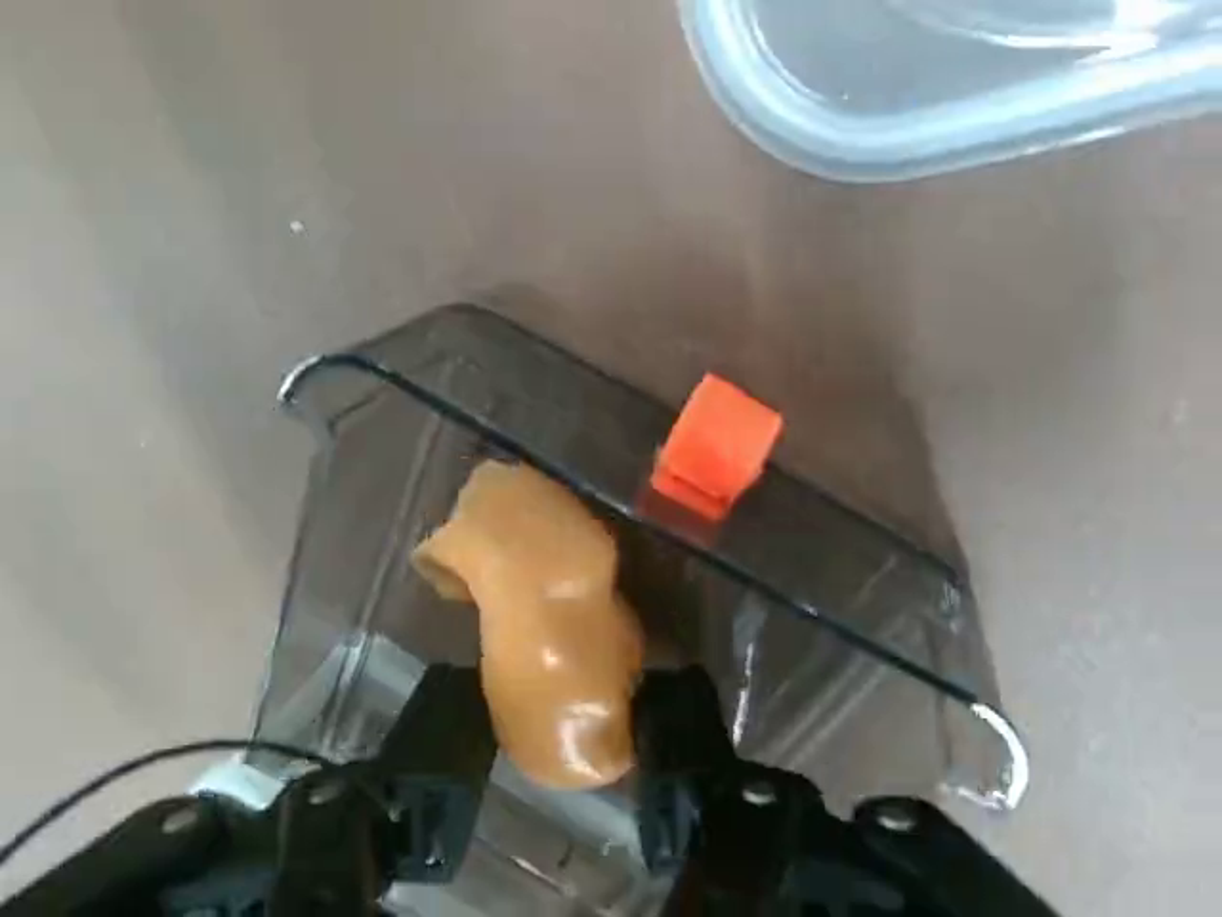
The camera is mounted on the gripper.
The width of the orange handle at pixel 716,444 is 16 millimeters.
